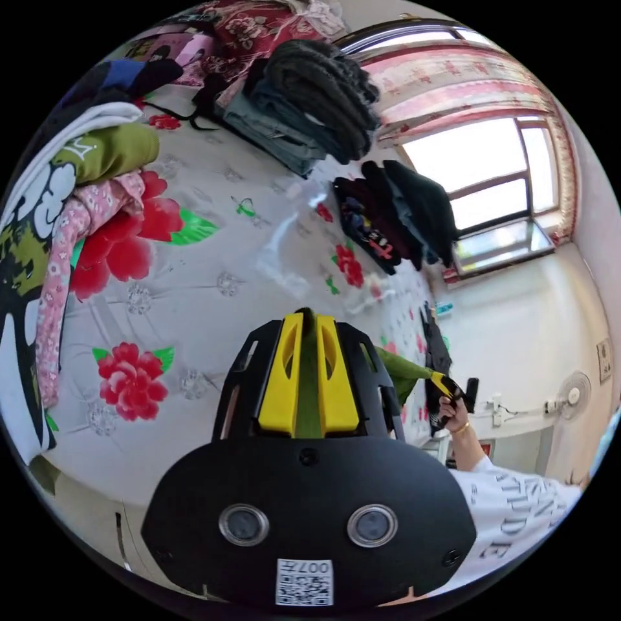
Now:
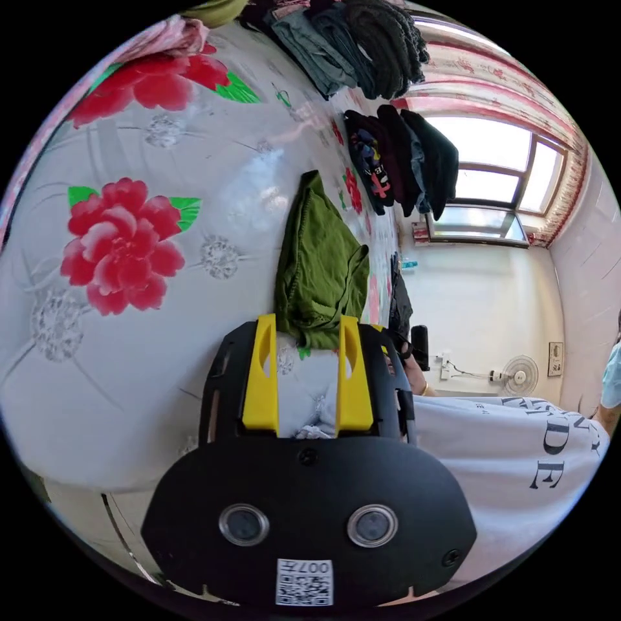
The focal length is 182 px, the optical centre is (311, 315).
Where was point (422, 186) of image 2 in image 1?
[421, 238]
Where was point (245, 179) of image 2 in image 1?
[208, 318]
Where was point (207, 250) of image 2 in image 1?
[183, 382]
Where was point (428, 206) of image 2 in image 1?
[435, 254]
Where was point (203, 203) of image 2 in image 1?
[176, 350]
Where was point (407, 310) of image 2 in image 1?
[445, 362]
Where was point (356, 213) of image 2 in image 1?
[355, 289]
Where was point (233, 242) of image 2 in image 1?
[202, 372]
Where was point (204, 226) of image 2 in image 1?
[178, 366]
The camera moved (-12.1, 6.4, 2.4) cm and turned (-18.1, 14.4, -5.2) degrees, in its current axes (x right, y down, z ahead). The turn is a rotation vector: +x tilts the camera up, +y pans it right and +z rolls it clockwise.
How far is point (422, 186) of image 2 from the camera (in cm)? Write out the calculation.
Match in image 1: (421, 238)
Lens distortion: too large to triangulate
Depth by eye ≈ 48.6 cm
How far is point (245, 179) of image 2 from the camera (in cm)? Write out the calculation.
Match in image 1: (208, 318)
Lens distortion: too large to triangulate
Depth by eye ≈ 14.8 cm
